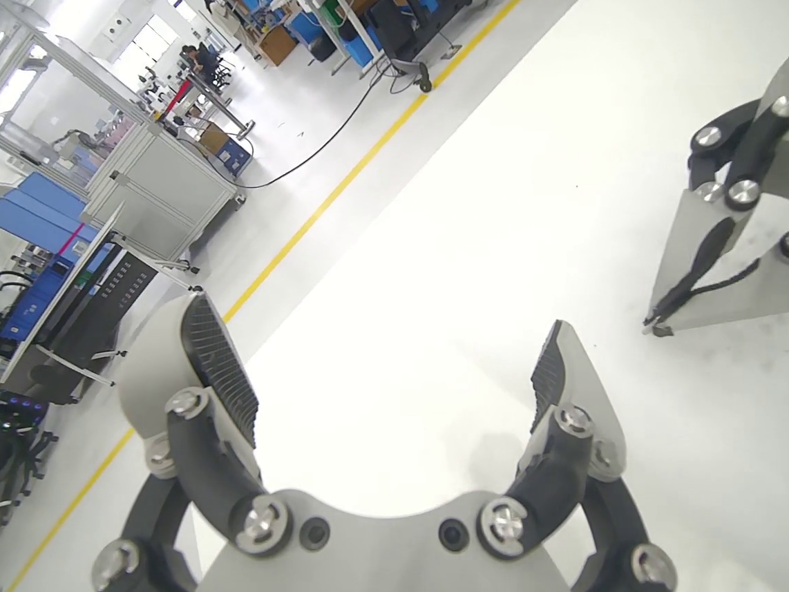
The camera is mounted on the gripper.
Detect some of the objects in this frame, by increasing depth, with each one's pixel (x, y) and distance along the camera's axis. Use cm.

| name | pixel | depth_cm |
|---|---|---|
| blue storage bin | [357, 48] | 271.0 |
| cardboard box | [213, 139] | 337.3 |
| blue box | [231, 155] | 352.6 |
| blue storage bin | [308, 31] | 385.1 |
| cardboard box | [276, 45] | 512.5 |
| blue panel | [36, 185] | 585.2 |

